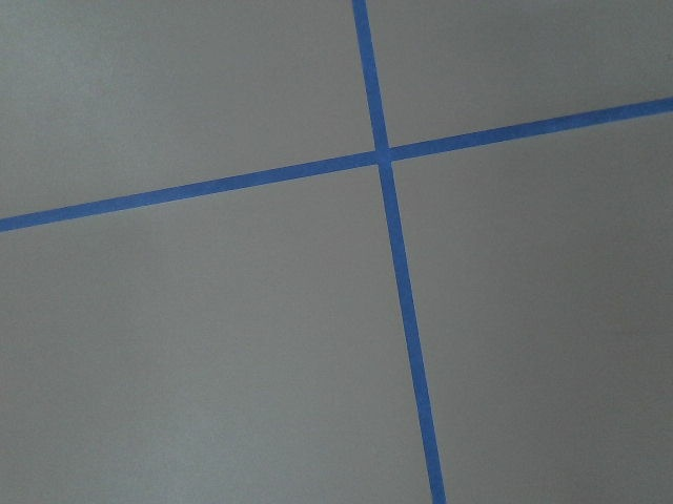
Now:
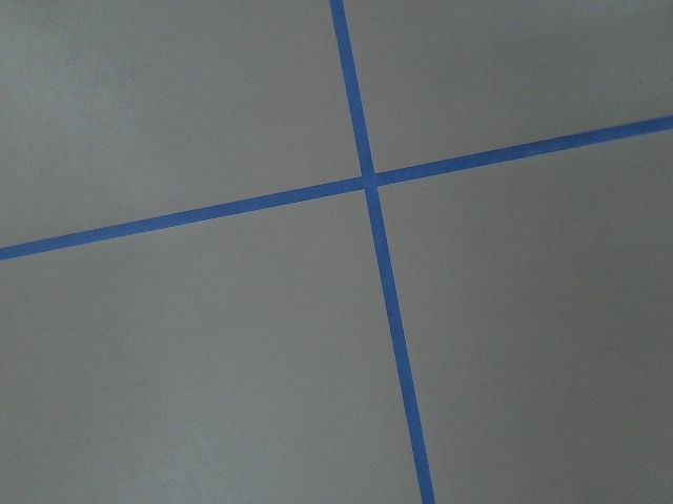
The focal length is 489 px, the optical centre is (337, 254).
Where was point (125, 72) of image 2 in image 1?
[129, 37]
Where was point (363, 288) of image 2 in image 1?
[374, 267]
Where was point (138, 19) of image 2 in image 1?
out of view
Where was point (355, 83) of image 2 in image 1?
[371, 52]
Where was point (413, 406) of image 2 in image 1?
[424, 390]
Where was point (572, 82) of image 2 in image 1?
[597, 56]
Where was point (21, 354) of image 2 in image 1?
[17, 330]
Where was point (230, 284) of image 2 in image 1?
[236, 260]
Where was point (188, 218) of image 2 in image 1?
[193, 192]
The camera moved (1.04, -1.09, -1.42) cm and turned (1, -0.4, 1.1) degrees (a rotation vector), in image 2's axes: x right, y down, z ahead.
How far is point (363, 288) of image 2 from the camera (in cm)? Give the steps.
In image 1: (374, 267)
Lens distortion: small
Corrected for the turn = (374, 267) rotated by (-1, 0.4, -1.1) degrees = (378, 275)
Shift in x = 378 - 363 = 15 px
Pixels from centre = 378 - 337 = 41 px
Depth = (focal length * move right - pixels from centre * move ahead) / shift = (489 * 1.04 - 41 * (-1.42)) / 15 = (508.56 - (-58.22)) / 15 = 566.78 / 15 = 37.8 cm
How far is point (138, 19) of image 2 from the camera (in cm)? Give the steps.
In image 1: out of view, so can't triangulate
Depth: about 38.9 cm
